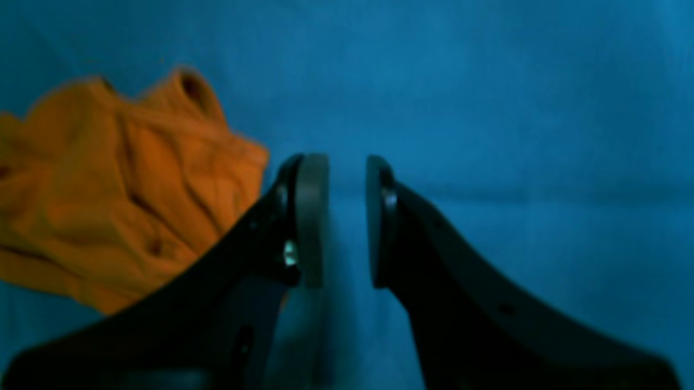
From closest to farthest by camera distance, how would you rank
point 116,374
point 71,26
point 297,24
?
point 116,374 < point 297,24 < point 71,26

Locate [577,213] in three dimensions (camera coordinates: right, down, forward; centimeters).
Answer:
(10.2, 0.8, 13.7)

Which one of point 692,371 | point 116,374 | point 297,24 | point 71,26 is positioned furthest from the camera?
point 71,26

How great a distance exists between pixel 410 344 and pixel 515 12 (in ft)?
0.55

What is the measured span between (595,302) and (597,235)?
0.03 m

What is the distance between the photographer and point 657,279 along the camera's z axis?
12.9 cm

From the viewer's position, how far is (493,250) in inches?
5.66

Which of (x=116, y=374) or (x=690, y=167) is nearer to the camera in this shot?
(x=116, y=374)

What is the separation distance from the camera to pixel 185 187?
0.501 ft

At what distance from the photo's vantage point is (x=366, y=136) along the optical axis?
0.16m

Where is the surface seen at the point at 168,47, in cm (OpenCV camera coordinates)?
(-11.6, -9.6, 19.7)

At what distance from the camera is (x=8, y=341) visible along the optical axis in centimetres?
22.9

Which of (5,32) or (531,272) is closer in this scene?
(531,272)

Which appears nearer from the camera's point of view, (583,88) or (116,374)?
(116,374)

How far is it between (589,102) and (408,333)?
13.5cm

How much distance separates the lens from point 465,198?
14.8 cm

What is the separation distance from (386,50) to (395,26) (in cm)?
1.4

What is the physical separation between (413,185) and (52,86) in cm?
27.4

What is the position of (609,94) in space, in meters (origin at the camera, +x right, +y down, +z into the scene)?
(0.116, -0.045, 0.136)

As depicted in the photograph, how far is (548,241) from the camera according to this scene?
139 mm

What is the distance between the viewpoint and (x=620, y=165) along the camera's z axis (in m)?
0.13

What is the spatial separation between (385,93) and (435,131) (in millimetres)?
33

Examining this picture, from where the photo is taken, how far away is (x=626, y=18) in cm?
13.5
